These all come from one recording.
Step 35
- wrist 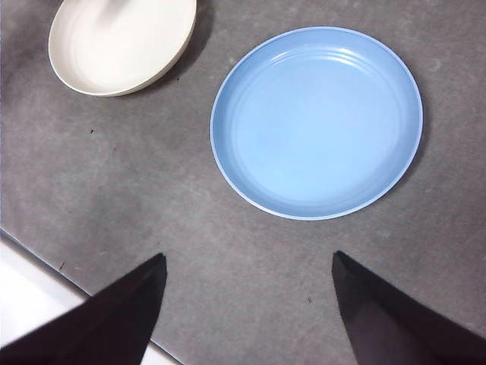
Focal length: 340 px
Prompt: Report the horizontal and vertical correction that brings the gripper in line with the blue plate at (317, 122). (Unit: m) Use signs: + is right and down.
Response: [+0.070, -0.002]

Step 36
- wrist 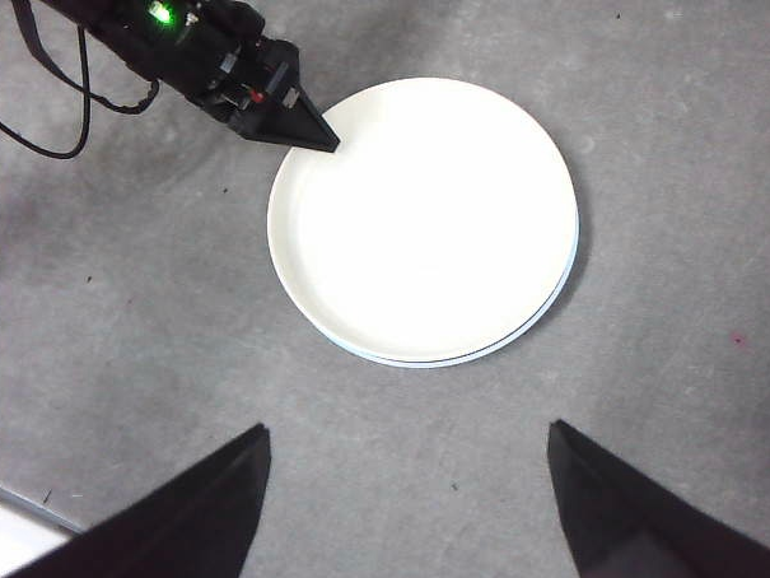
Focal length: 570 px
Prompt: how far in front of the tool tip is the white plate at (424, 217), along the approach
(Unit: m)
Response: 0.304

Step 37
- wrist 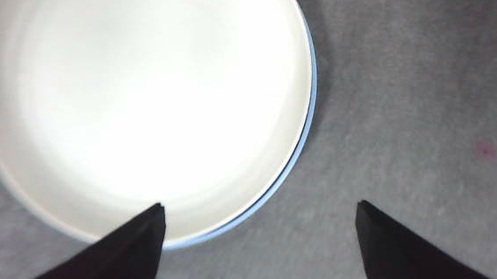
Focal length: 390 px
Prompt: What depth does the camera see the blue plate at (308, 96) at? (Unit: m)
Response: 0.234

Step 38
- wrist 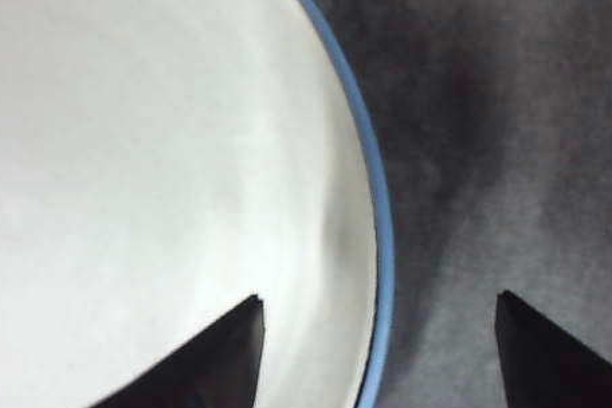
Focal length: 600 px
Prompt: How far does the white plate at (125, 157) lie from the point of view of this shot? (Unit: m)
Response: 0.162

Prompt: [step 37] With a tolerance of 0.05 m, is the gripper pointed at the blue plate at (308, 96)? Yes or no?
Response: yes

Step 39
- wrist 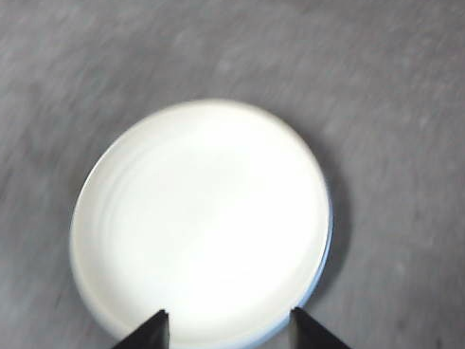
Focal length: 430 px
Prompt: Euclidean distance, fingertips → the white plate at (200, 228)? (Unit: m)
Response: 0.226

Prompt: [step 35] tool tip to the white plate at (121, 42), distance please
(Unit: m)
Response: 0.405

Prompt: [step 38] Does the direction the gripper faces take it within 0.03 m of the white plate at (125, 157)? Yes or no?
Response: no

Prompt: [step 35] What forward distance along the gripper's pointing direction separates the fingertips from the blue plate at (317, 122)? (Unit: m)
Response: 0.243

